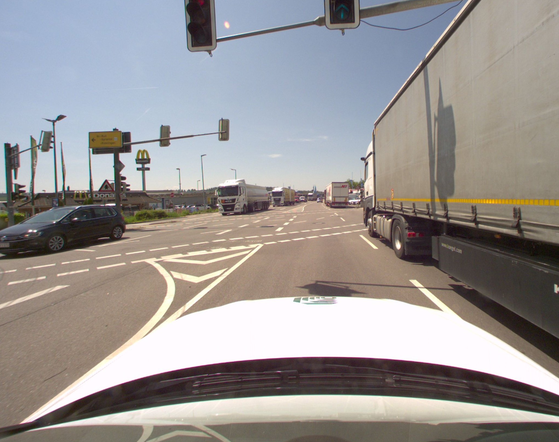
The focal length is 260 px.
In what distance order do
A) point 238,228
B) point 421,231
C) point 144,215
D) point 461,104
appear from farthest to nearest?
point 144,215 > point 238,228 > point 421,231 > point 461,104

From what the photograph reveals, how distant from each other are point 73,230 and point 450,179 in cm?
1252

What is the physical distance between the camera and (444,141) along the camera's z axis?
12.5 ft

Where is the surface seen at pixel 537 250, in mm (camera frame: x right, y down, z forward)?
(3025, 360, 2800)

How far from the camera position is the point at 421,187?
182 inches

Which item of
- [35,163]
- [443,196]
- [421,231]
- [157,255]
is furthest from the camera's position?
[35,163]

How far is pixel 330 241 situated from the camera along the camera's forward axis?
30.0ft

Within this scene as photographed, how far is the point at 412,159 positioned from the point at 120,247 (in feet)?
31.9

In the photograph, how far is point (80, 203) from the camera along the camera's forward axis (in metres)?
40.7

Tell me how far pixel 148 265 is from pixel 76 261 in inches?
105

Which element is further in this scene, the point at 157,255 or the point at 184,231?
the point at 184,231

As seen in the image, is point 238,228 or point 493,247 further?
point 238,228

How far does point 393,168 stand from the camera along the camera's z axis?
6.35m

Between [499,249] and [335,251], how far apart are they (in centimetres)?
449

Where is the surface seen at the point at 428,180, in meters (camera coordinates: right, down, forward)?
(2.64, -0.69, 4.33)

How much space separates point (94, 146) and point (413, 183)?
18987 millimetres

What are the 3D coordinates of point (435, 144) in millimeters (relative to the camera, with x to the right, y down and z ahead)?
(2603, -1238, 4028)

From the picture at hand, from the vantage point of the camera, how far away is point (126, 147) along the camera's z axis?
1768cm

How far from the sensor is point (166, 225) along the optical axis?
19.5 metres

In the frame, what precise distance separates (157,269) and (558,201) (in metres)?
6.65

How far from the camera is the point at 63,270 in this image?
6.88 meters

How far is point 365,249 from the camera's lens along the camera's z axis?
7.55m

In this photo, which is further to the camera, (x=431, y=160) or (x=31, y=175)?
(x=31, y=175)
